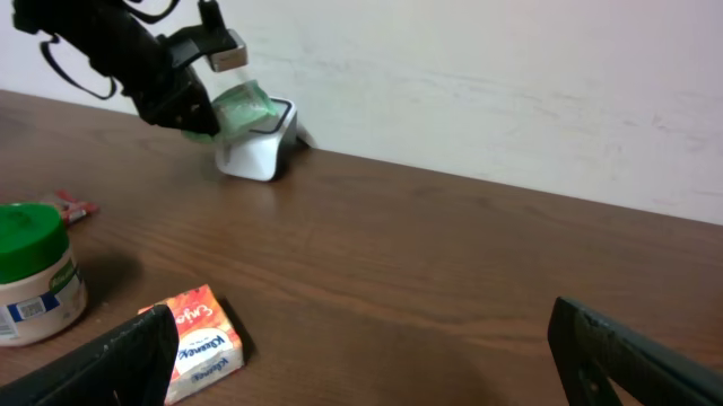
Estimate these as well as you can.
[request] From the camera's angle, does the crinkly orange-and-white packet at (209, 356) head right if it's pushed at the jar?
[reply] no
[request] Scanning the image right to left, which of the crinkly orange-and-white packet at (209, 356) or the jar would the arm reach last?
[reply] the jar
